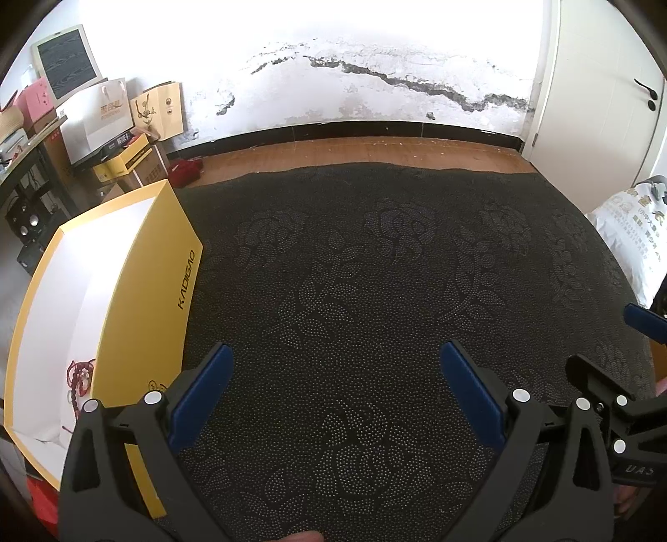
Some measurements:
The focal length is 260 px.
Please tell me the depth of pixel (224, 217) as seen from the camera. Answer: approx. 33 cm
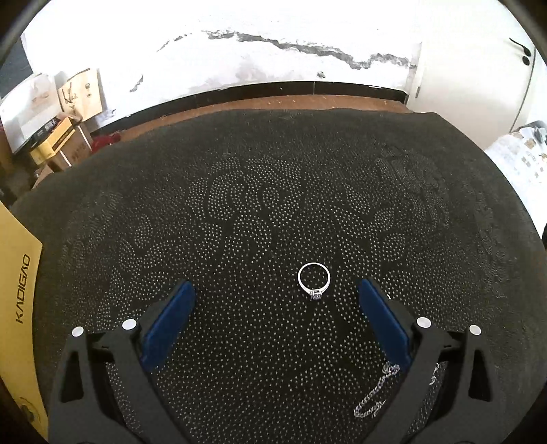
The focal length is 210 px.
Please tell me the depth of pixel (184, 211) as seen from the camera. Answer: approx. 14 cm
